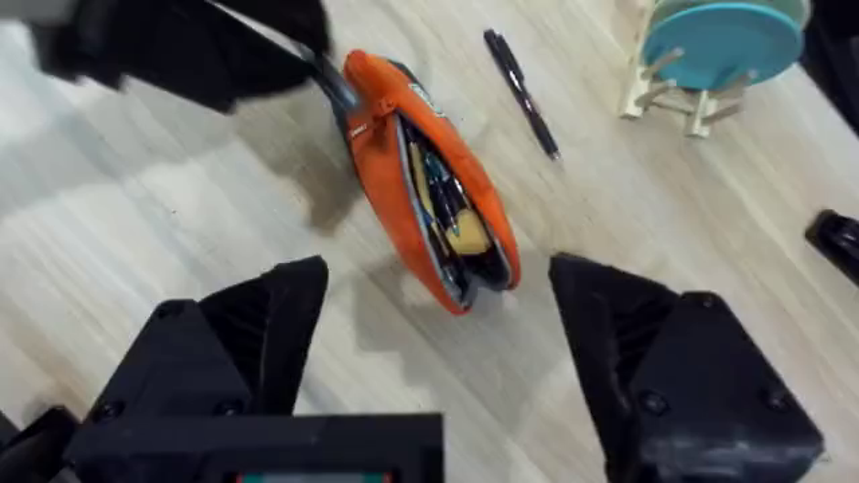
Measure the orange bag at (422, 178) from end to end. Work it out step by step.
Real size ~ 21.8 cm
Opposite edges: (351, 52), (482, 285)
Size in pixels = sqrt((482 - 351)**2 + (285 - 52)**2) = 267 px
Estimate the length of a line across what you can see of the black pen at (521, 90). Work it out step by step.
Real size ~ 13.5 cm
Opposite edges: (488, 29), (559, 159)
Size in pixels = sqrt((559 - 488)**2 + (159 - 29)**2) = 148 px
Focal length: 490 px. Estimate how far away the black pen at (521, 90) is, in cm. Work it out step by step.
Distance = focal length * real size / size in pixels = 490 * 13.5 / 148 = 44.7 cm
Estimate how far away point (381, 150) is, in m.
0.37
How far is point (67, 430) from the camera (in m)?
0.42
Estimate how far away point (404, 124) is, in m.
0.36
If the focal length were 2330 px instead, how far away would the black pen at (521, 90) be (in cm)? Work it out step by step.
Distance = focal length * real size / size in pixels = 2330 * 13.5 / 148 = 212.5 cm
